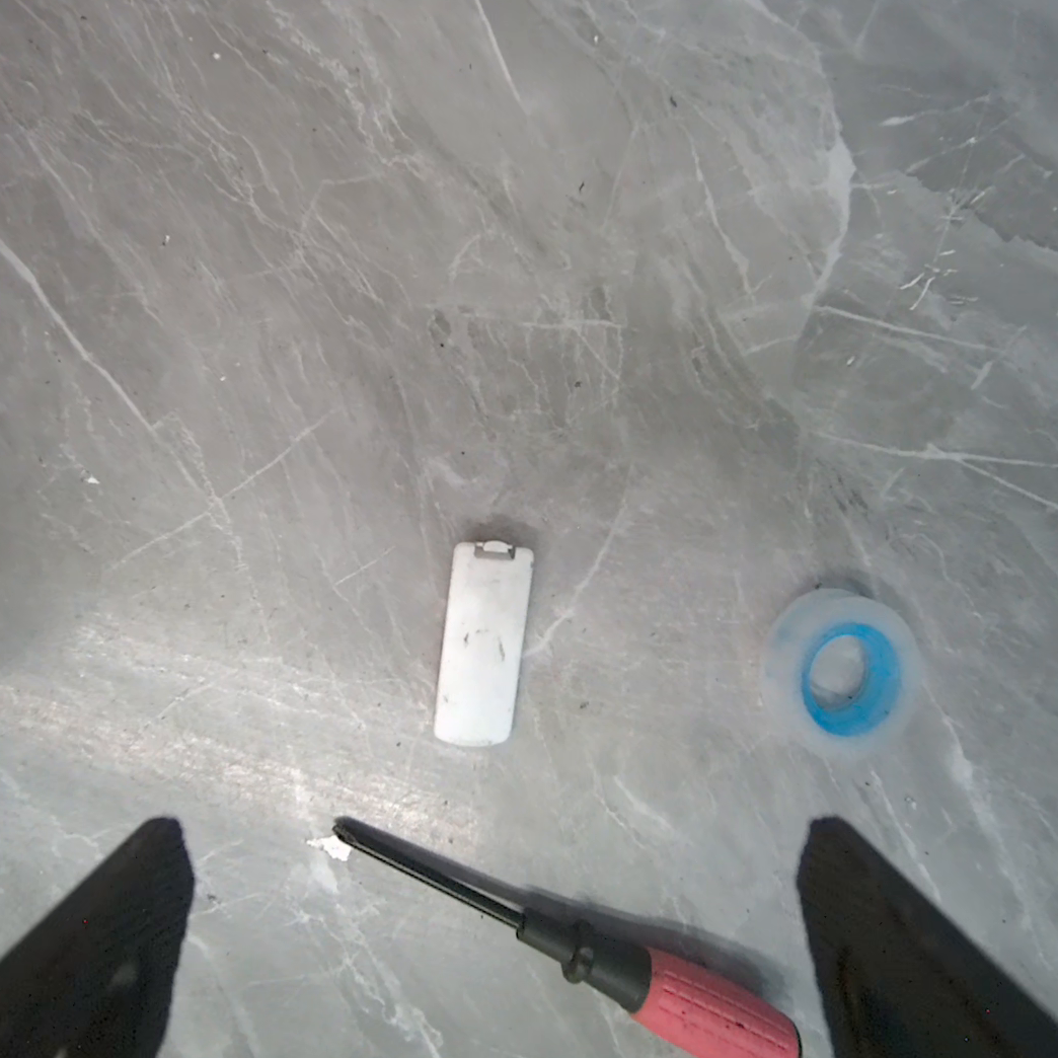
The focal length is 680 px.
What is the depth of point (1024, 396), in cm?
23.9
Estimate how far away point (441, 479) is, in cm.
21.4
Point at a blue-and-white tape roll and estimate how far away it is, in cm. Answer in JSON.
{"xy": [842, 654], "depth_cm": 22.4}
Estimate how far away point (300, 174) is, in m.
0.206
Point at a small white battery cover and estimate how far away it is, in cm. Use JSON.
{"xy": [490, 578], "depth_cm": 20.8}
